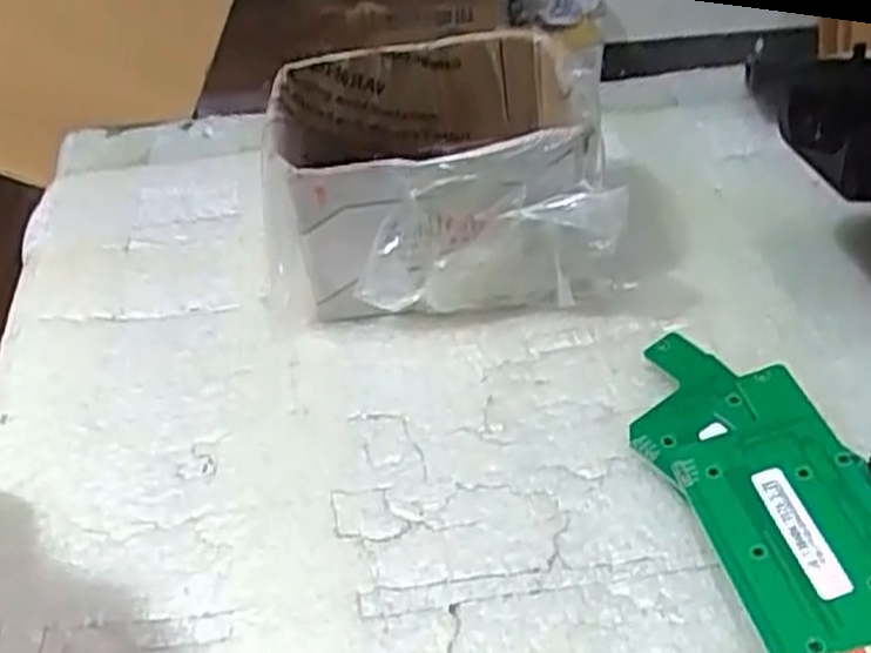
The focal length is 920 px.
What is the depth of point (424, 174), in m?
0.373
